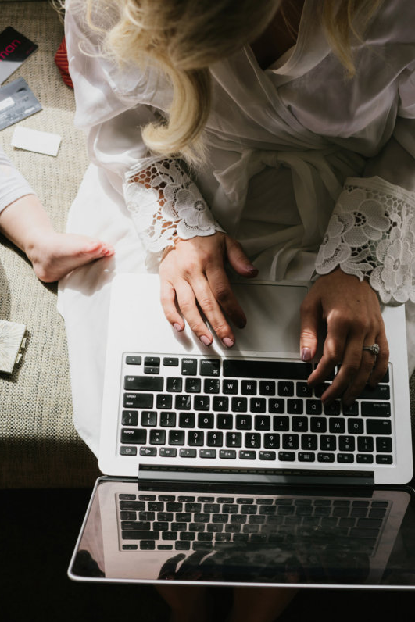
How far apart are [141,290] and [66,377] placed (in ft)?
0.69

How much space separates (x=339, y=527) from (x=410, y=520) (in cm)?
10

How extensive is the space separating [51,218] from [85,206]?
0.29 ft

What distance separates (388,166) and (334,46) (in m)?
0.28

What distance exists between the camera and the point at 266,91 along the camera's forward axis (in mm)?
814

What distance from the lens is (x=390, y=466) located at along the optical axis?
2.77 feet

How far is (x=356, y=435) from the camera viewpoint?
0.86m

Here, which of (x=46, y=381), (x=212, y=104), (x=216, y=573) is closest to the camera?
(x=216, y=573)

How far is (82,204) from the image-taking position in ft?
3.56

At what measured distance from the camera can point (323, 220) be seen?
0.97 meters

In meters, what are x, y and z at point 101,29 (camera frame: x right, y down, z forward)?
(-0.13, -0.34, 0.74)

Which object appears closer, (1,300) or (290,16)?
(290,16)

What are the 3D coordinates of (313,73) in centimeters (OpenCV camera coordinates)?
(14, -31, 80)

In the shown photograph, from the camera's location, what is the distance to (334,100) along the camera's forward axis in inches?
32.8

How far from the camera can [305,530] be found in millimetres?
738

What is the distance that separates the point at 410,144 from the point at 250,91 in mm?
267

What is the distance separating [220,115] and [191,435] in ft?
1.53

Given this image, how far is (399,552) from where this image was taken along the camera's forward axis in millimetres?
710

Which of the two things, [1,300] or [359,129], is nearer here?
[359,129]

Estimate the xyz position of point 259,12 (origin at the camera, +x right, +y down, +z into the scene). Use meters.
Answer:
(0.05, -0.27, 0.54)

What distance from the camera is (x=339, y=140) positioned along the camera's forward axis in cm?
94

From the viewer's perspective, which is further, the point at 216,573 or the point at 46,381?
the point at 46,381

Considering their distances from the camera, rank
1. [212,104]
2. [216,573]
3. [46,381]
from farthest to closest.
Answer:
[46,381], [212,104], [216,573]
